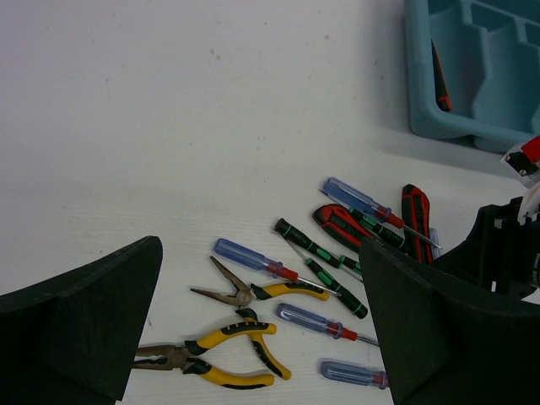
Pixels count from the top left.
Along the gripper's pointing direction, the pliers at <173, 356> lies ahead of the fingertips by 0.4 in.
The axial distance from the jaws to the red-and-black utility knife at <415, 202> is 8.3 in.
The off-center distance of the red-and-black utility knife at <415, 202> from the gripper centerline is 8.1 in right.
Measured against the claw, the pliers at <173, 356> lies left.
